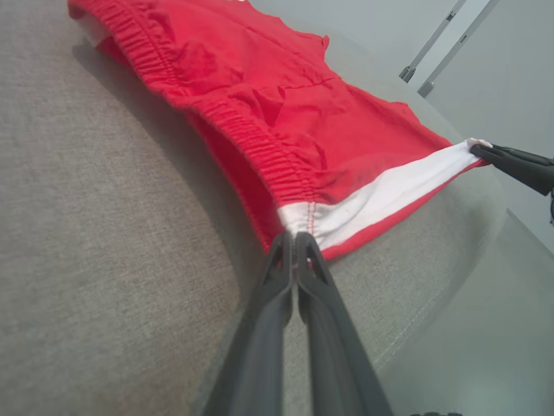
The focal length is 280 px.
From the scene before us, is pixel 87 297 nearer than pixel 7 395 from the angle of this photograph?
No

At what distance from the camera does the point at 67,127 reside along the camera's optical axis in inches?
5.99

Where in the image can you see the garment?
(275,110)

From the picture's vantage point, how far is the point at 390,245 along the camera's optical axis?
233 millimetres

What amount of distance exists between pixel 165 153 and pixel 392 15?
117.2cm

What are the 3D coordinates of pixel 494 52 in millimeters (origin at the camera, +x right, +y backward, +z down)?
(828, -1015, -598)

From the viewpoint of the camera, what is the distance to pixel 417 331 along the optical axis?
0.201m

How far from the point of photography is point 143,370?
0.362 feet

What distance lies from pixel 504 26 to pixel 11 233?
1442 mm

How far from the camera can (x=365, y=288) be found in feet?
0.639

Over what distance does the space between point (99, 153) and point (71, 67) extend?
0.072m

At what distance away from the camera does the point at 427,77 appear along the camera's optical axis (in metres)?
1.186

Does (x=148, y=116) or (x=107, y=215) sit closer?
(x=107, y=215)

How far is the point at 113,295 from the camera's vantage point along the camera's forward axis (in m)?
0.119

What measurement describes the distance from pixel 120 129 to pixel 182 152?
0.035 m

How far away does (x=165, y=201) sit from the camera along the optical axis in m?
0.154

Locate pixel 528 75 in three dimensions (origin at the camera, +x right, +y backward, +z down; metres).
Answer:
(0.908, -0.944, -0.484)

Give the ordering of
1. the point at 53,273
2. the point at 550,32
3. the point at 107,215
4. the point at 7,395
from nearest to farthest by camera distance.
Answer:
the point at 7,395
the point at 53,273
the point at 107,215
the point at 550,32
